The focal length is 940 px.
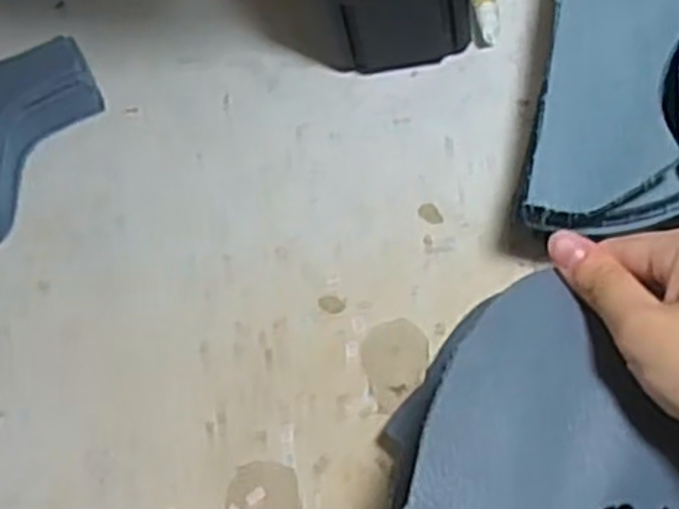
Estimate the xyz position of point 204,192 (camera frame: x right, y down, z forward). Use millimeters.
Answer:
(-67, -32, 483)

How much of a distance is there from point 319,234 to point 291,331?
0.052 metres

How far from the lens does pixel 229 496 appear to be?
1.297 feet

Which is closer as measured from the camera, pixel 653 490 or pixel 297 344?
pixel 653 490

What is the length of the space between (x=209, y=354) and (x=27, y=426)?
0.271ft

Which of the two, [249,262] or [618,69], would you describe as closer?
[618,69]

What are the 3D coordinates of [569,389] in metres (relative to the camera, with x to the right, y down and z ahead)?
(0.083, 0.049, 0.338)

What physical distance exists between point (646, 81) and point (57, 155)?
303 mm

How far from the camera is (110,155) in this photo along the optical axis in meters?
0.506

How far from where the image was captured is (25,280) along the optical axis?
0.471 m

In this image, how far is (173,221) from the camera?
1.561ft

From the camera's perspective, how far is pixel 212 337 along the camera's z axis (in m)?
0.437

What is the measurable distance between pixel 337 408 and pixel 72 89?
0.231 metres

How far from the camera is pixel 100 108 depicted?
1.709 feet

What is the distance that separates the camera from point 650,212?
384mm

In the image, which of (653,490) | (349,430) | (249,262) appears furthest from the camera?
(249,262)

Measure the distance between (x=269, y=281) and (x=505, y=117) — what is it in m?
0.144

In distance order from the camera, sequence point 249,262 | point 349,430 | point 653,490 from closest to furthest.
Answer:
point 653,490 < point 349,430 < point 249,262

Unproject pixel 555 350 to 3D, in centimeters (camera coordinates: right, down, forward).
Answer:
(8.0, 3.5, 34.4)

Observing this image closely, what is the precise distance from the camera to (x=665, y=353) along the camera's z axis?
30.8 centimetres

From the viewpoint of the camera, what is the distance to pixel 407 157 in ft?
1.542

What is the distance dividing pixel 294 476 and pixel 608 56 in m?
0.230

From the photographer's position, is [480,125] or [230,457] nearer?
[230,457]
